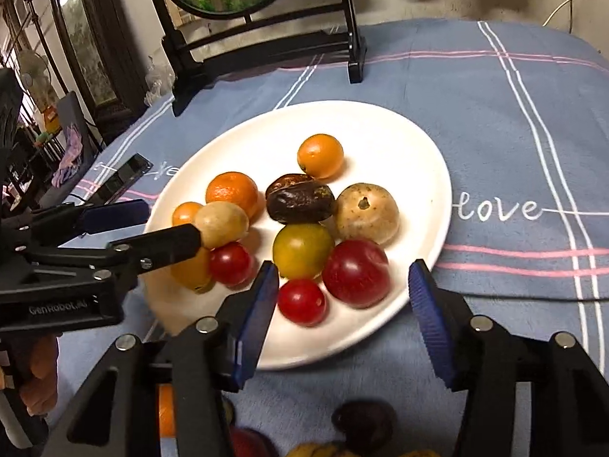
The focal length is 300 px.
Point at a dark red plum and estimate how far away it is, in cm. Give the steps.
Location: (356, 274)
Edges: (328, 256), (390, 290)
Span in the image = sqrt((390 - 328)^2 + (290 - 256)^2) = 71 px
Physical span ≈ 3.8 cm
Depth = focal length * physical span / span in the image = 300 * 3.8 / 71 = 16.1 cm
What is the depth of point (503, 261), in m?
0.172
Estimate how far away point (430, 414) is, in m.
0.122
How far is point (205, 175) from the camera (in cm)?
28.4
